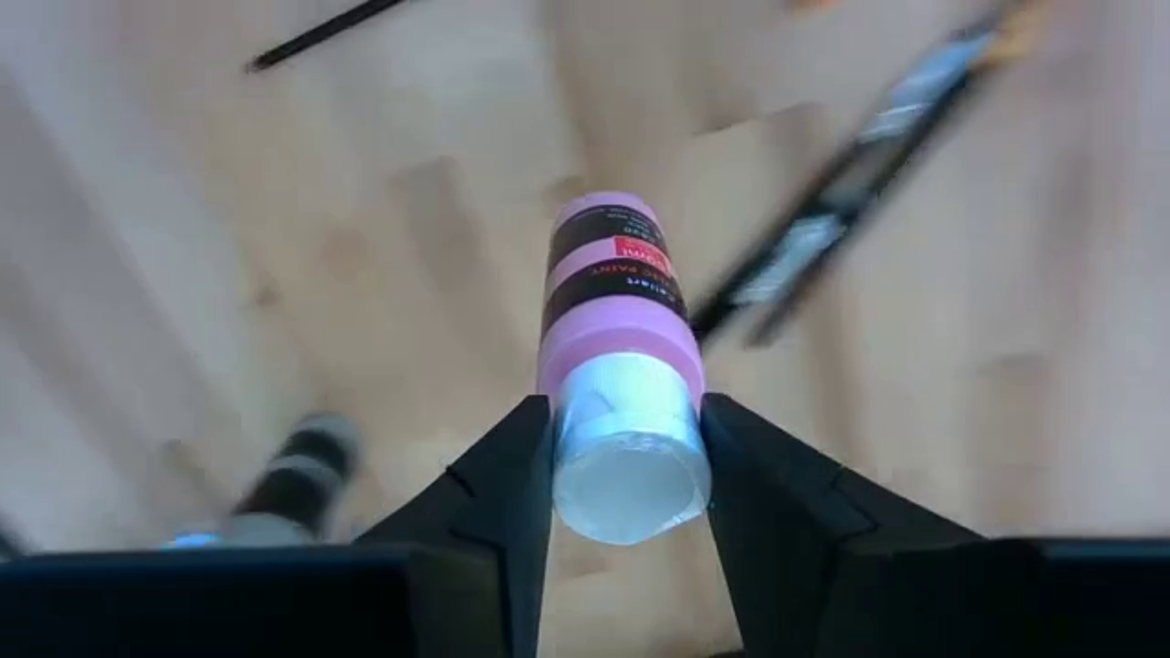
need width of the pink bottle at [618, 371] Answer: The real-world width of the pink bottle at [618, 371] is close to 0.030 meters.
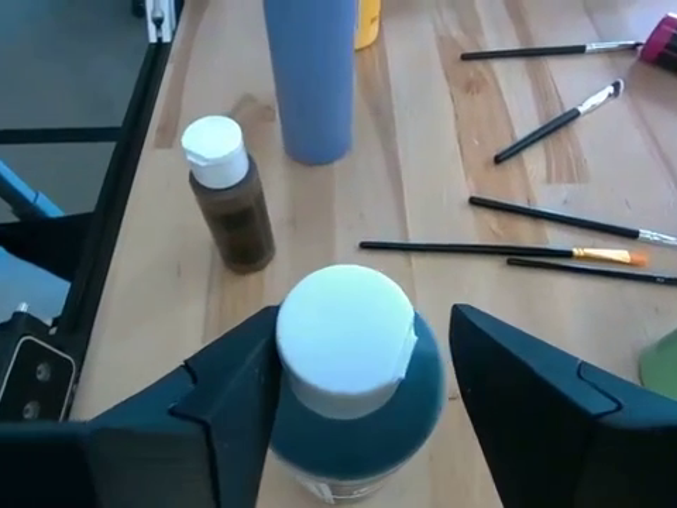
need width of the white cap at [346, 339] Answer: The real-world width of the white cap at [346, 339] is close to 0.026 meters.
